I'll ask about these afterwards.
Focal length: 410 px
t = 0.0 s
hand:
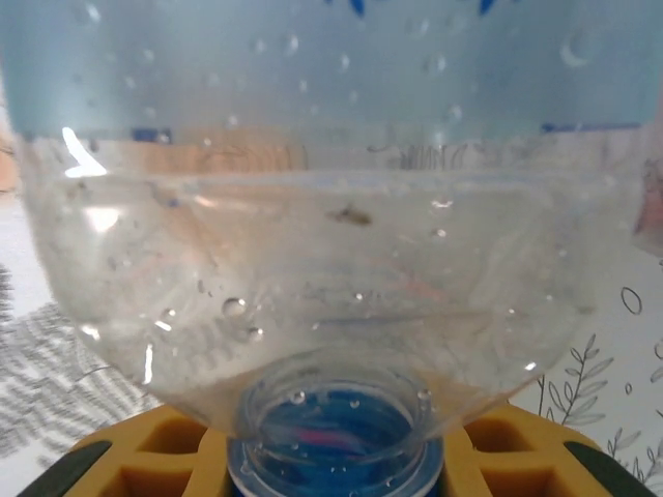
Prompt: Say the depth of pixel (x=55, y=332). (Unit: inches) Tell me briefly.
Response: Estimated at 4.1 inches.

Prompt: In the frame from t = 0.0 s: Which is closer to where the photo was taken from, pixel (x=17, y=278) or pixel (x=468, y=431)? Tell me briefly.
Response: Closer: pixel (x=468, y=431)

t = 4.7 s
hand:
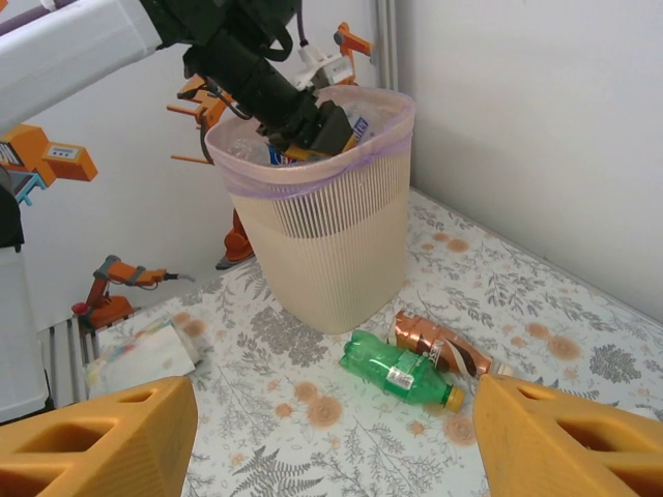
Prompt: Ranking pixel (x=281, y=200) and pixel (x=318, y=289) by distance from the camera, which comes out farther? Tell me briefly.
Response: pixel (x=318, y=289)

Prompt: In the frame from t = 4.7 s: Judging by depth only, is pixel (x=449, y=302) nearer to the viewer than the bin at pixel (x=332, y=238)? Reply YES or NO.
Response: NO

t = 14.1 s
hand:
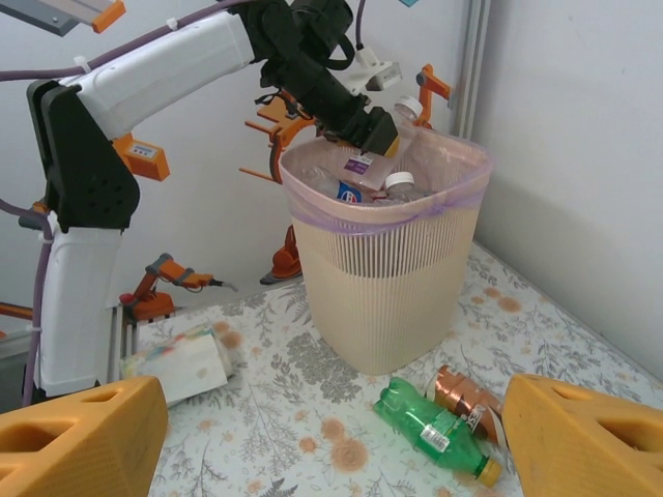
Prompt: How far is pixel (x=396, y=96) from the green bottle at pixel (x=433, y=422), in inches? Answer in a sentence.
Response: They're about 22.8 inches apart.

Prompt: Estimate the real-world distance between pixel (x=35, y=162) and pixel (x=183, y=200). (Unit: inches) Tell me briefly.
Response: About 8.7 inches, straight-line.

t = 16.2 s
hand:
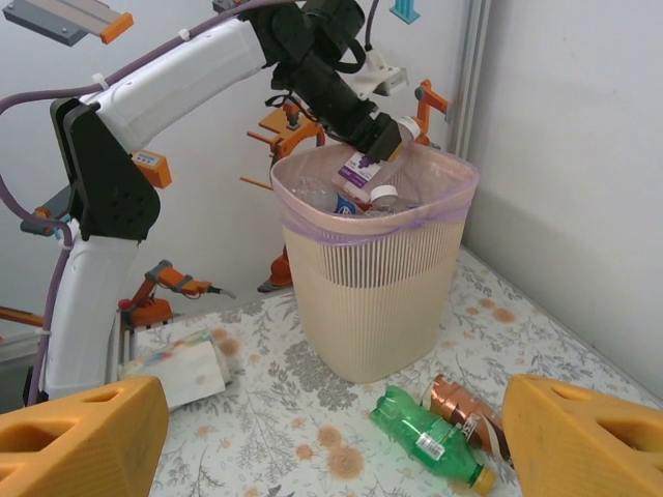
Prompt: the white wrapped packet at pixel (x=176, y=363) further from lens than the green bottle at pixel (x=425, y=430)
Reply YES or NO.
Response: YES

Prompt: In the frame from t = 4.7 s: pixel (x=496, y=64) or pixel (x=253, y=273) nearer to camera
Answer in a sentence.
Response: Pixel (x=496, y=64) is nearer.

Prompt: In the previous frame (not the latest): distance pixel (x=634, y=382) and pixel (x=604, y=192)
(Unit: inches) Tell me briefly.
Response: Close to 11.5 inches.

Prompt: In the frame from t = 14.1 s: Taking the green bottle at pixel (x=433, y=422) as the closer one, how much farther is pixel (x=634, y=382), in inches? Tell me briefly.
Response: About 4.0 inches.

